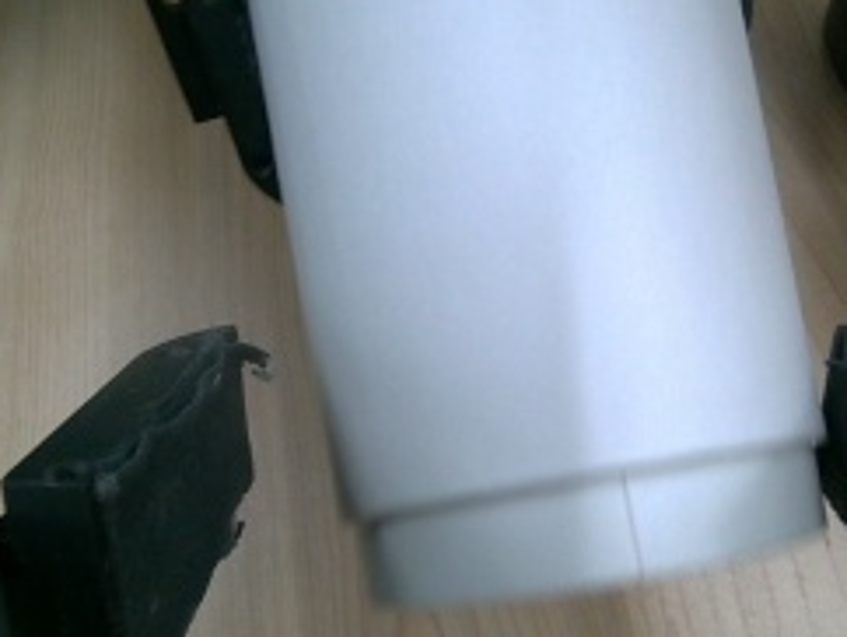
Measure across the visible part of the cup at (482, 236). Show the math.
True size ≈ 6.0 cm
Opposite edges: (299, 271), (774, 182)
Apparent size = sqrt((774 - 299)^2 + (271 - 182)^2) = 483 px
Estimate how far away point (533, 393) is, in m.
0.08
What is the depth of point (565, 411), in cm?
8.3
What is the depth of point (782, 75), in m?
0.23
